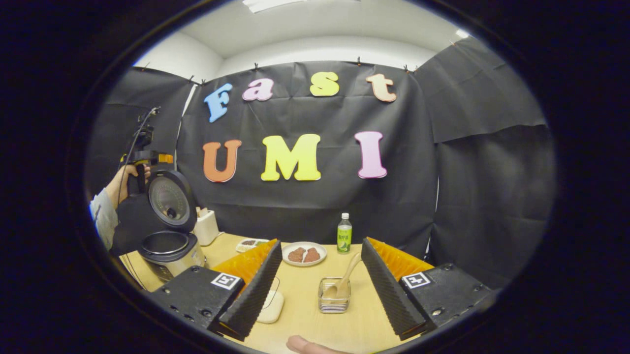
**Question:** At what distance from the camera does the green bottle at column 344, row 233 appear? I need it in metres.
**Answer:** 0.648 metres

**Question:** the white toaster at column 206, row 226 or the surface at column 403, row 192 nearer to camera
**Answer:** the white toaster at column 206, row 226

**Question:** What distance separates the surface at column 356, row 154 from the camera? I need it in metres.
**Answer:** 0.894 metres

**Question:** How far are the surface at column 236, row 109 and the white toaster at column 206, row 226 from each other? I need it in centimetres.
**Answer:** 89.5 centimetres

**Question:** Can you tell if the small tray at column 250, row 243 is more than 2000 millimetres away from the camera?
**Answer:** no

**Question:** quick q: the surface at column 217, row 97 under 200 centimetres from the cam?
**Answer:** yes

